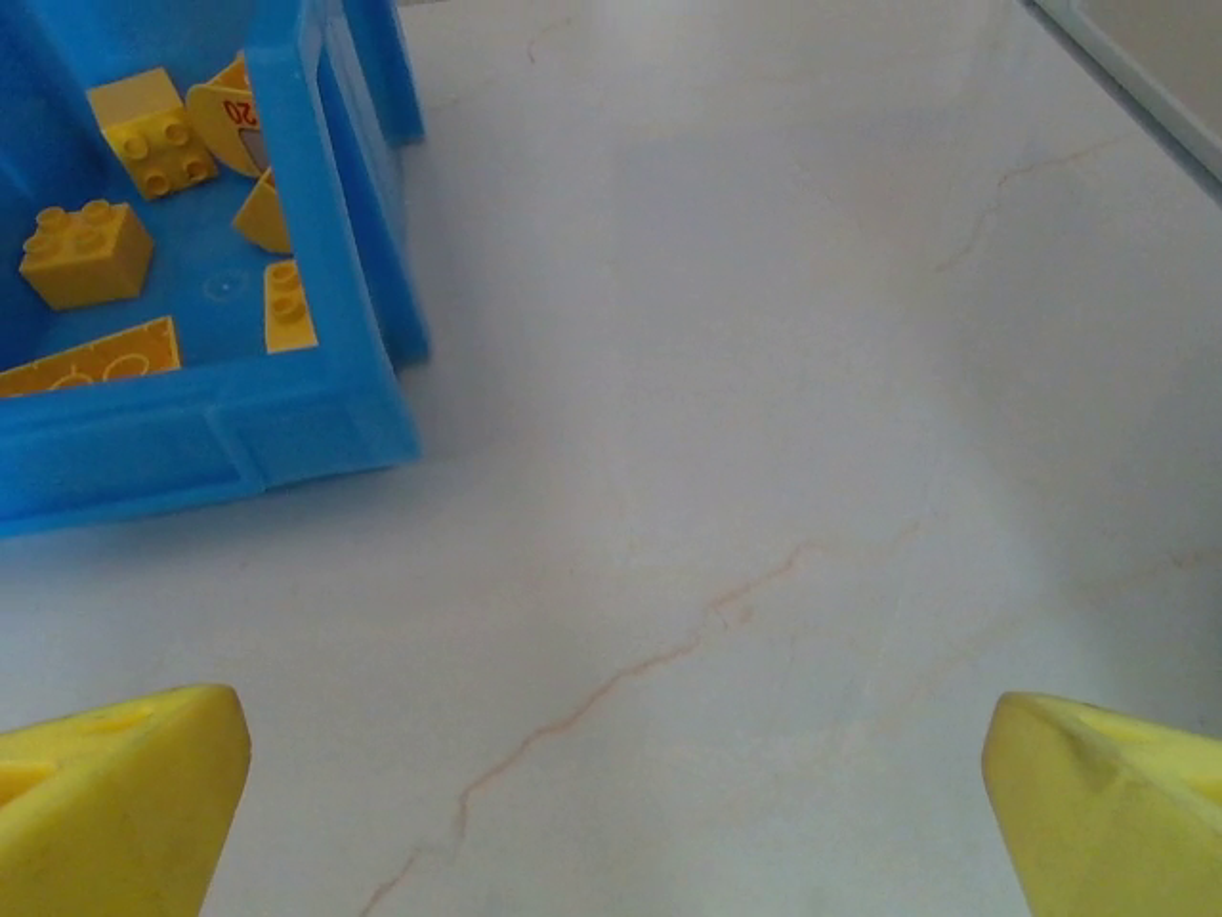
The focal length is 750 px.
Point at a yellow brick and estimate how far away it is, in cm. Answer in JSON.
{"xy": [86, 258], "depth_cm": 25.9}
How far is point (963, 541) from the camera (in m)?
0.195
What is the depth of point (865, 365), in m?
0.233
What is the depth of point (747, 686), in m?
0.176
